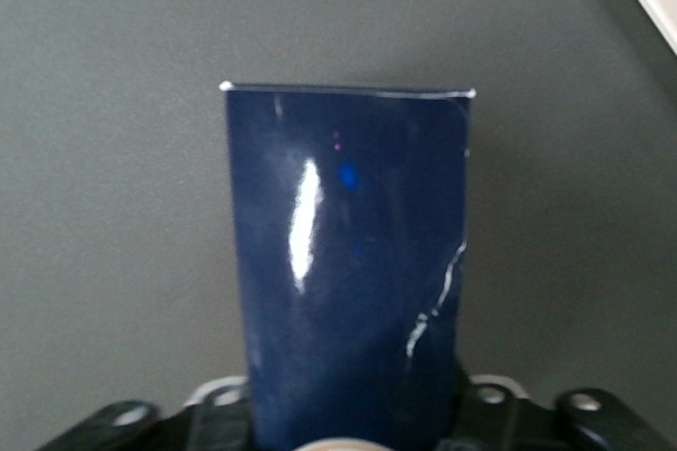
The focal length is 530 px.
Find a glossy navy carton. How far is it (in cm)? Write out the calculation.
Location: (349, 176)
Edges: (335, 436), (347, 88)
Size in the image = √((347 - 335)² + (436 - 88)²) = 348 px
Actual size ≈ 6.5 cm
Depth = focal length × actual size / size in the image = 530 × 6.5 / 348 = 9.9 cm
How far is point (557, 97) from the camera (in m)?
0.20
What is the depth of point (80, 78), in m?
0.19
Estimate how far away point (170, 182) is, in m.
0.20
